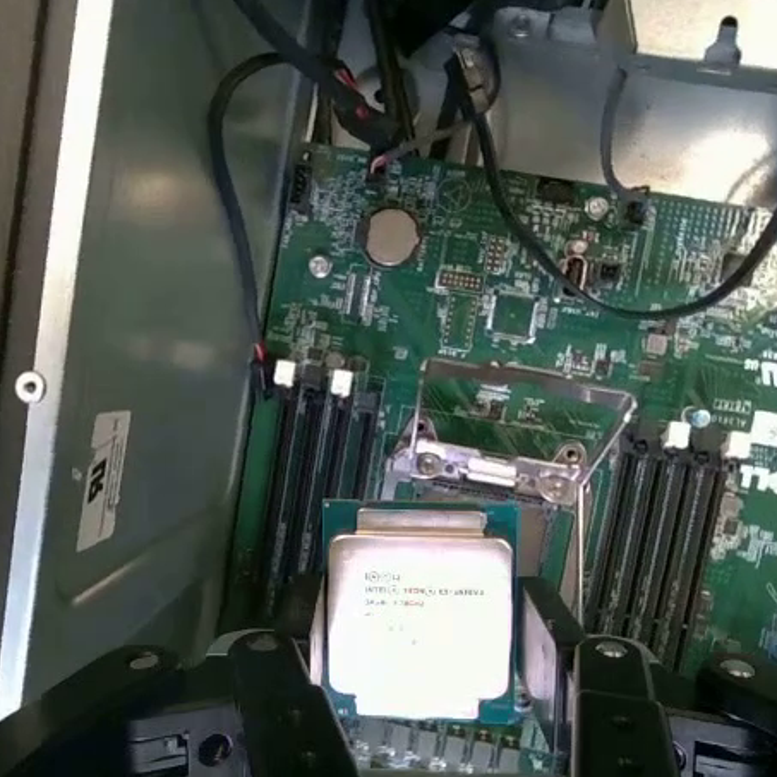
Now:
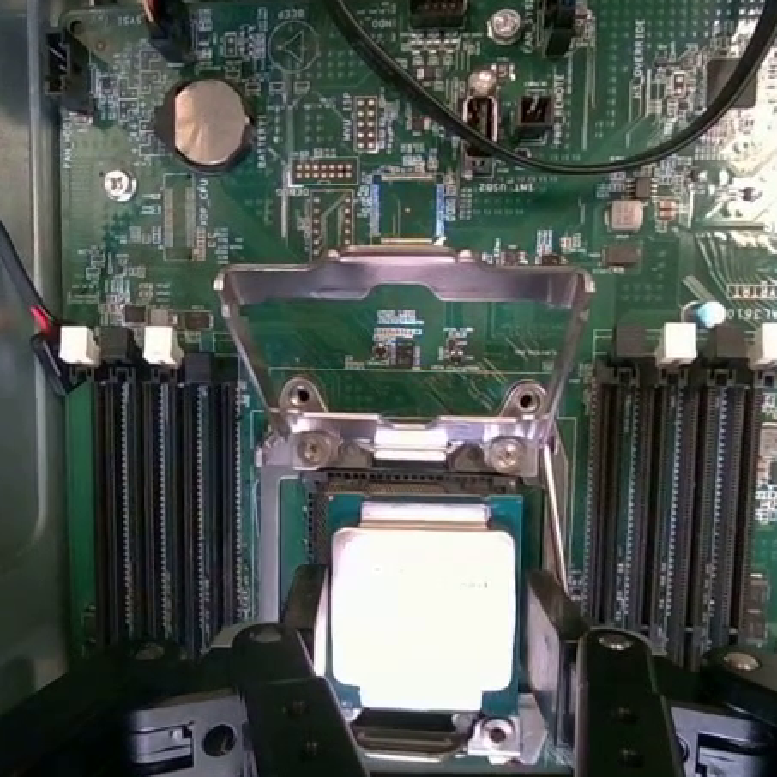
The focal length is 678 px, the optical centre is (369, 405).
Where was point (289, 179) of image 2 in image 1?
[436, 282]
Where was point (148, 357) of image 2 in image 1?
[333, 389]
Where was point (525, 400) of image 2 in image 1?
[570, 453]
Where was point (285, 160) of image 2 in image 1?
[436, 269]
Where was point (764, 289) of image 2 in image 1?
[738, 405]
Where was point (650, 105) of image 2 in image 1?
[683, 275]
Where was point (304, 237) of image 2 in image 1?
[440, 322]
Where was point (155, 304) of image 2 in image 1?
[330, 349]
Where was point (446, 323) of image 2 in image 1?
[527, 394]
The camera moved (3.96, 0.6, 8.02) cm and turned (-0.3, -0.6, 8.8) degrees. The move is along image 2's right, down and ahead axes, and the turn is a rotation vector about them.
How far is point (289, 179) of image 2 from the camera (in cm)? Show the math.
Match in image 1: (436, 282)
Lens distortion: small
Without the rotation = (436, 282) rotated by (0.3, 0.6, -8.8) degrees = (423, 269)
Parallax in x = 423 - 289 = 134 px
Pixels from centre = 423 - 369 = 54 px
Depth = (focal length * move right - pixels from centre * move ahead) / parallax = (678 * 3.96 - 54 * 8.02) / 134 = (2684.88 - 433.08) / 134 = 2251.8 / 134 = 16.8 cm
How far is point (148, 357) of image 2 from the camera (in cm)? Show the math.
Match in image 1: (333, 389)
Lens distortion: small
Without the rotation = (333, 389) rotated by (0.3, 0.6, -8.8) degrees = (338, 391)
Parallax in x = 338 - 148 = 190 px
Pixels from centre = 338 - 369 = -31 px
Depth = (focal length * move right - pixels from centre * move ahead) / parallax = (678 * 3.96 - (-31) * 8.02) / 190 = (2684.88 - (-248.62)) / 190 = 2933.5 / 190 = 15.4 cm
